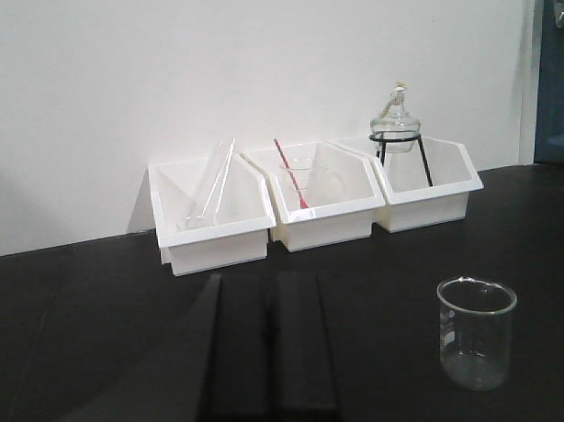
Of the pair the spot at pixel (160, 156) and the black table at (95, 311), the one farther out is the spot at pixel (160, 156).
From the viewpoint of this photo, the spot at pixel (314, 409) is 7.4 centimeters away.
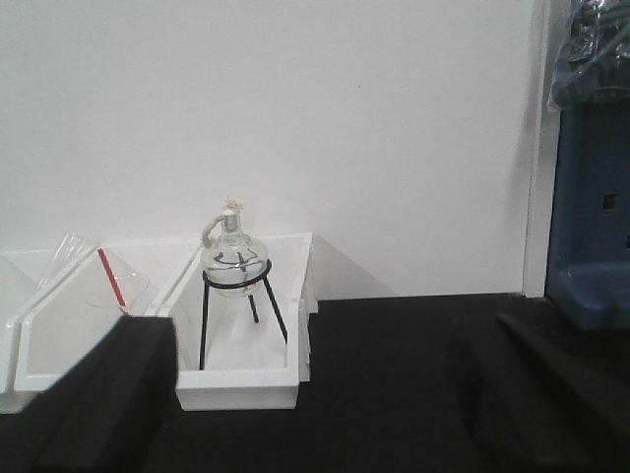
From the viewpoint of this photo, the tripod at (205, 327) is 56.1 centimeters away.
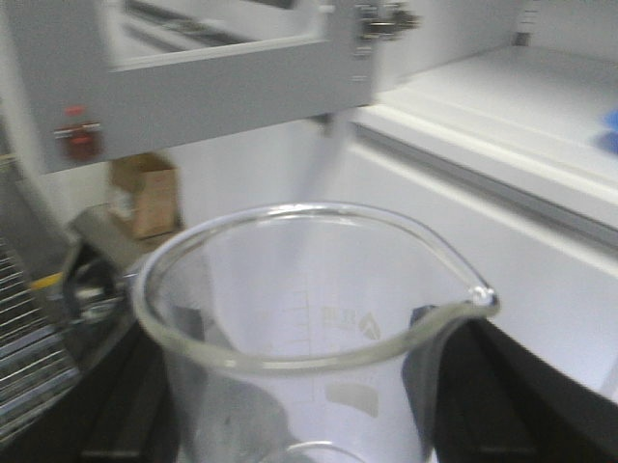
From the viewpoint of this photo, the spot at pixel (477, 332) is 9.4 centimeters away.
